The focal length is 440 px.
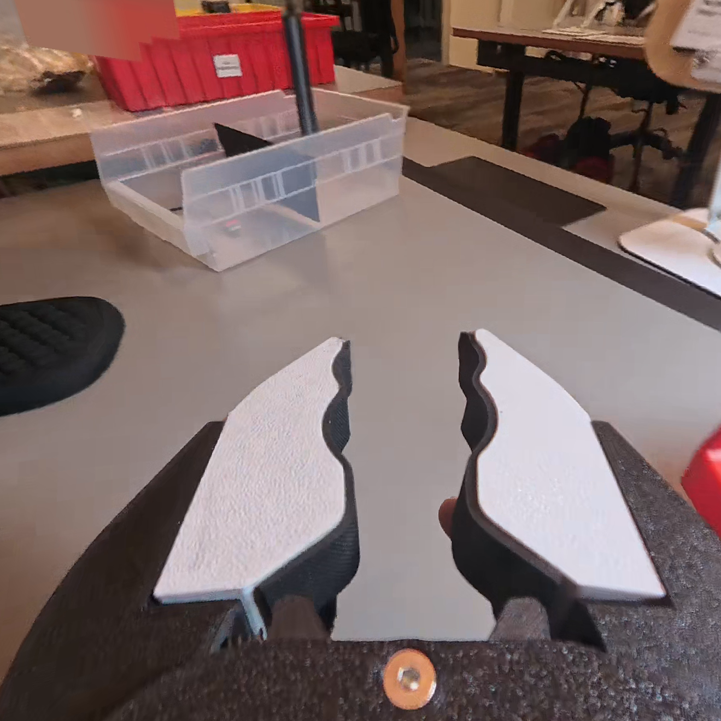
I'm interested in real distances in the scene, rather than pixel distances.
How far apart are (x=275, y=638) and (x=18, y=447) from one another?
33.0 cm

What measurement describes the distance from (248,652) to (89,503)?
0.264 m

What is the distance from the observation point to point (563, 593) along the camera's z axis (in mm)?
58

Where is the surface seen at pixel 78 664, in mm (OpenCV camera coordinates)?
(-34, 38, 58)

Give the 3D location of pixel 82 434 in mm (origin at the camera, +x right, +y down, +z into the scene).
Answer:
(-181, 50, 316)

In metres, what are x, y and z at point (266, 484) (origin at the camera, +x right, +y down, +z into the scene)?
(-0.016, 0.022, 0.081)

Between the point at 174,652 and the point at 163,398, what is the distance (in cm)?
29.8

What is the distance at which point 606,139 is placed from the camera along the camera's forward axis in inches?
76.83

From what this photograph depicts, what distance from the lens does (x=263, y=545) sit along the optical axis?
7.0cm

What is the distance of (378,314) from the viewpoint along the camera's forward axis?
1.274ft

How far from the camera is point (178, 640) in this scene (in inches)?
2.31

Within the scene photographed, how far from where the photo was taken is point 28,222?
596 millimetres

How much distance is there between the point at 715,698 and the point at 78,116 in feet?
3.190

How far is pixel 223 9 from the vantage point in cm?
96.9

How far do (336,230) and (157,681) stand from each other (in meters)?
0.499

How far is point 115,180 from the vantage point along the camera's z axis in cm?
54.4

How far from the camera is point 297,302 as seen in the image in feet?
1.355
